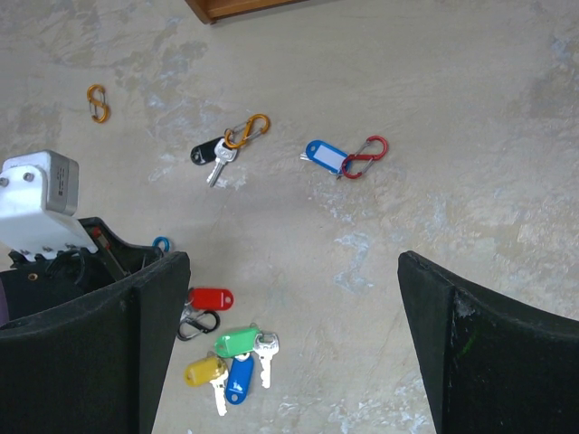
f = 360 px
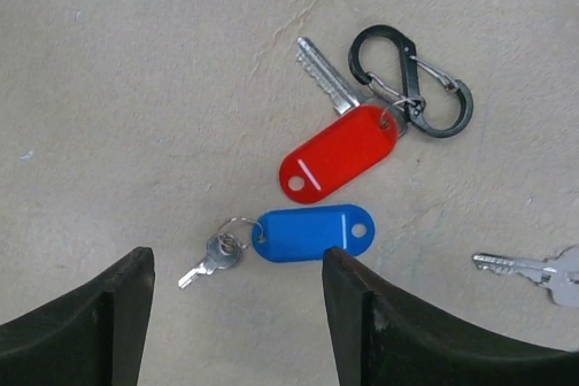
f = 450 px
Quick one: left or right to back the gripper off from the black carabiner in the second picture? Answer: left
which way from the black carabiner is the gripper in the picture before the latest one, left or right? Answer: right
